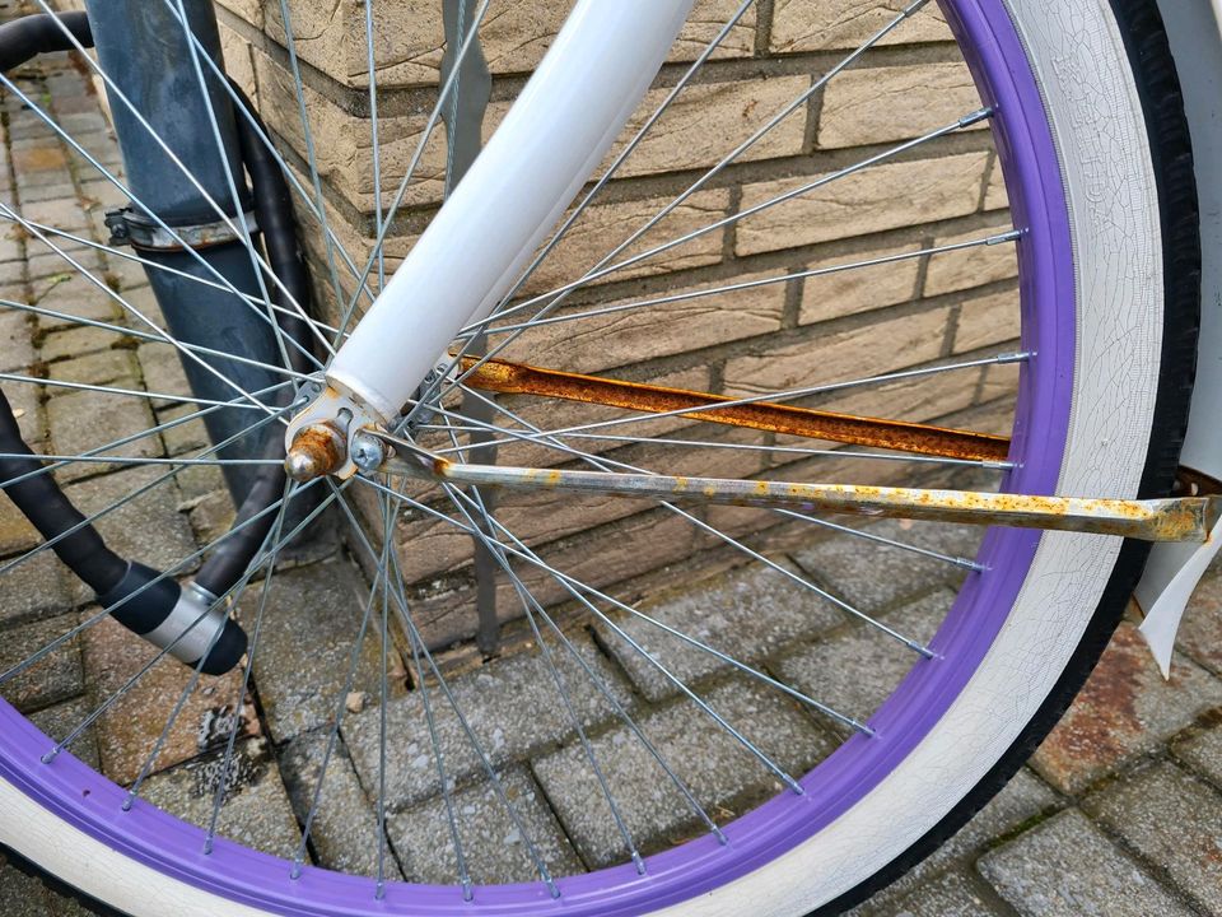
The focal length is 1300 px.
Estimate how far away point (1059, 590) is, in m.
0.526
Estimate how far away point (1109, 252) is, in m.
0.484
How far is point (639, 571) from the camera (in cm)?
89.6
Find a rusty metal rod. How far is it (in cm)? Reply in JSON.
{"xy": [737, 412], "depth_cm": 61.8}
